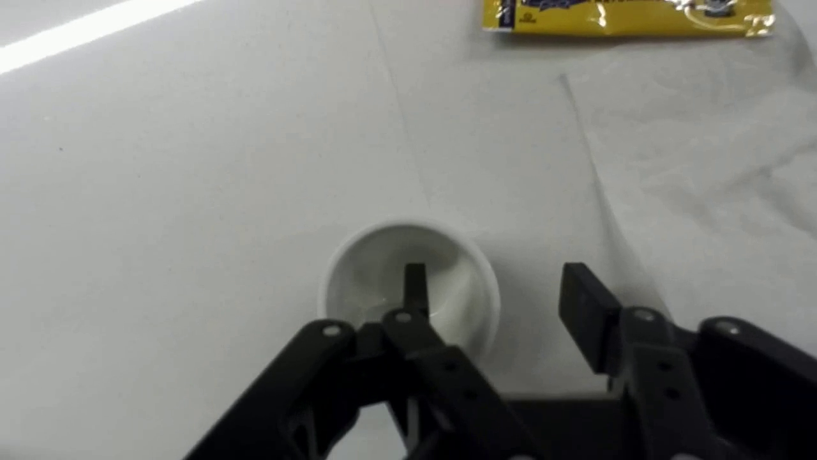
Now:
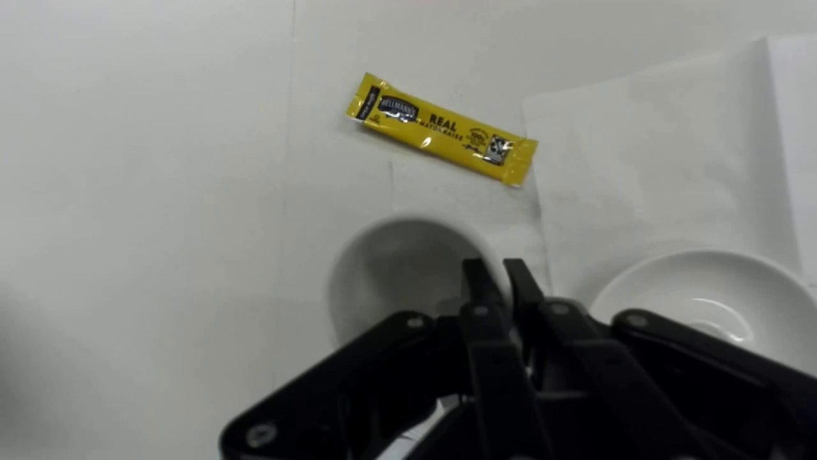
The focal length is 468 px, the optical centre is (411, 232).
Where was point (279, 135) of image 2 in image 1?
[386, 99]
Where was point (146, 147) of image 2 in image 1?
[193, 192]
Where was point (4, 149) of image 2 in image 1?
out of view
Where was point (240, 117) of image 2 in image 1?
[317, 96]
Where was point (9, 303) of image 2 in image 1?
out of view
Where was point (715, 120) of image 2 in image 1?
out of view
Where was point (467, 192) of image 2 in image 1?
[690, 73]
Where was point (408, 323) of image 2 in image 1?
on the gripper
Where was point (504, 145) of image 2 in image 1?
out of view
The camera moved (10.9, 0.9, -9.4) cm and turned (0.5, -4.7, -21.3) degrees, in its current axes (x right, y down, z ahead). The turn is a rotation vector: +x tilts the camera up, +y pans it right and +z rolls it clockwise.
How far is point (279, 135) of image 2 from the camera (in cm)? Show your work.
Match in image 1: (386, 99)
Lens distortion: small
Corrected for the turn = (386, 99) rotated by (-0.5, 4.7, 21.3) degrees = (473, 110)
Parallax in x = 473 - 279 = 194 px
Pixels from centre = 473 - 411 = 62 px
Depth = (focal length × move right - pixels from centre × move ahead) / parallax = (468 × 10.9 - 62 × (-9.4)) / 194 = (5101.2 - (-582.8)) / 194 = 5684 / 194 = 29.3 cm
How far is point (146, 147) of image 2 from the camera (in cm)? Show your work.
Match in image 1: (193, 192)
Lens distortion: small
Corrected for the turn = (193, 192) rotated by (-0.5, 4.7, 21.3) degrees = (265, 130)
Parallax in x = 265 - 146 = 119 px
Pixels from centre = 265 - 411 = -146 px
Depth = (focal length × move right - pixels from centre × move ahead) / parallax = (468 × 10.9 - (-146) × (-9.4)) / 119 = (5101.2 - 1372.4) / 119 = 3728.8 / 119 = 31.3 cm
